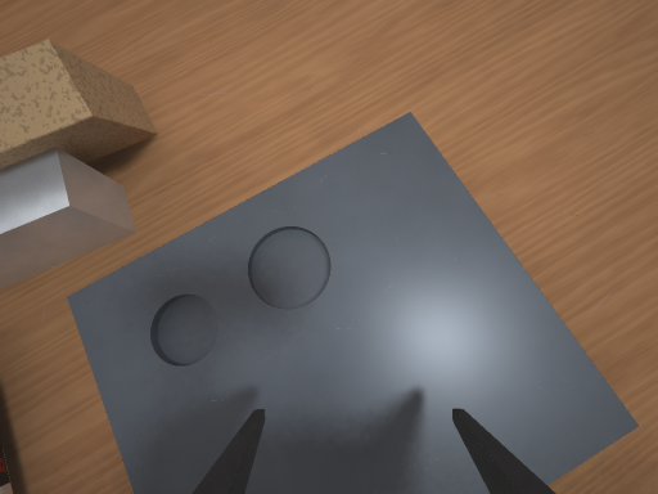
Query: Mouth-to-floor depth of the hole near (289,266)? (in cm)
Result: 0.6
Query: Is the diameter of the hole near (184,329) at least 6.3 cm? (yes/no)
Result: no
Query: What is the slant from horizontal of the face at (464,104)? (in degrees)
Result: 0
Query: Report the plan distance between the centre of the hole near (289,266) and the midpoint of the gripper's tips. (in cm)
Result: 7.1
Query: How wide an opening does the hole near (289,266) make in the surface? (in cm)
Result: 4.4
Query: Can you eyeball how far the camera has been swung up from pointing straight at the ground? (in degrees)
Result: 13
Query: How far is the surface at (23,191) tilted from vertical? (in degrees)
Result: 90
